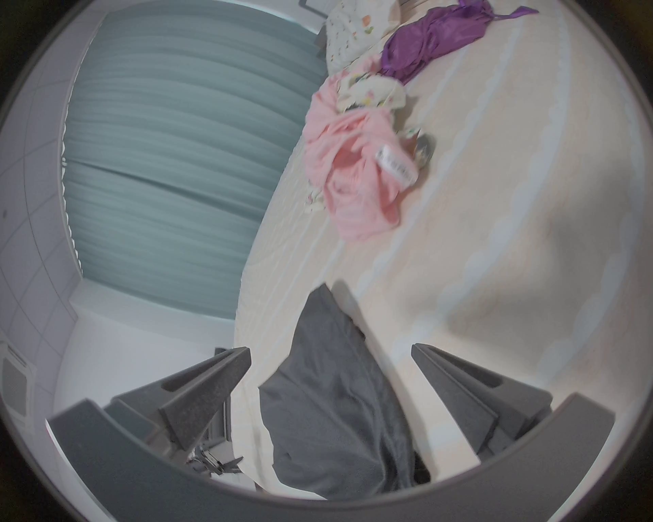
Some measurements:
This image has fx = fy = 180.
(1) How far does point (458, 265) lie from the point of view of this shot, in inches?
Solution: around 4.3 in
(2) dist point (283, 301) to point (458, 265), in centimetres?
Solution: around 36.1 cm
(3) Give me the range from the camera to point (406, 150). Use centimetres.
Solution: around 14.8 cm
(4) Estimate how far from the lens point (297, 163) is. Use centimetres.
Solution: around 70.6 cm
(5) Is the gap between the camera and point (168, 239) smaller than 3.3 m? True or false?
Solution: true
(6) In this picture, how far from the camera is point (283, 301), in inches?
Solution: around 15.7 in
